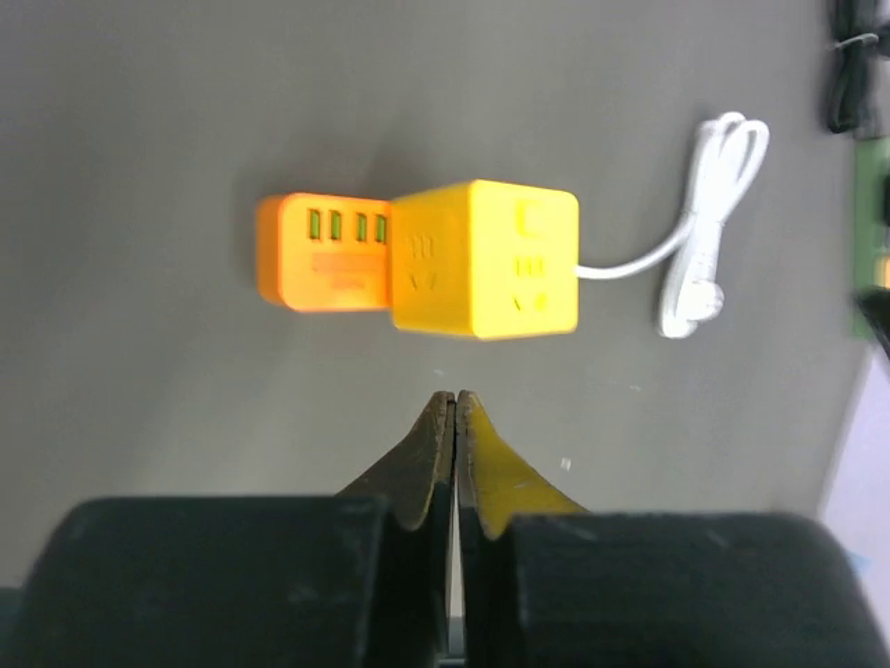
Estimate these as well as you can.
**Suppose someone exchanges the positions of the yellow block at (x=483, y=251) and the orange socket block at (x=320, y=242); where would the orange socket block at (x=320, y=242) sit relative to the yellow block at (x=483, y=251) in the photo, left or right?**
Right.

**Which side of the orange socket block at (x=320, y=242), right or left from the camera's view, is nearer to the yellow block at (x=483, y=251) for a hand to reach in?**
Right.

